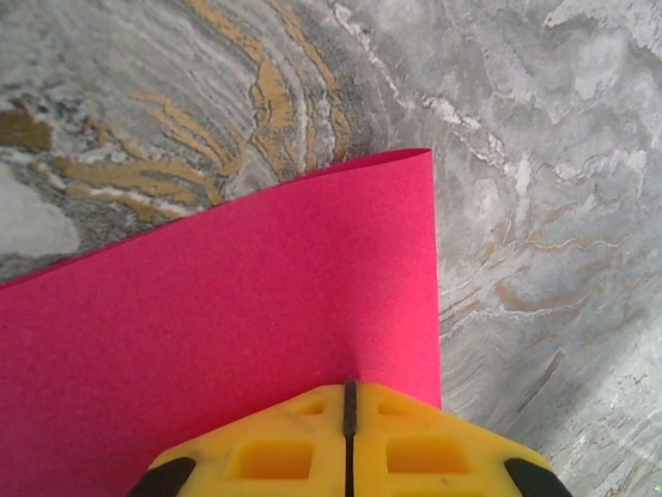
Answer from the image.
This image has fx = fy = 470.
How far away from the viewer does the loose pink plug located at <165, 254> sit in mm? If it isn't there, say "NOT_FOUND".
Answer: NOT_FOUND
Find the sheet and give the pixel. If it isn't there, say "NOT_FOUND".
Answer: <193, 304>
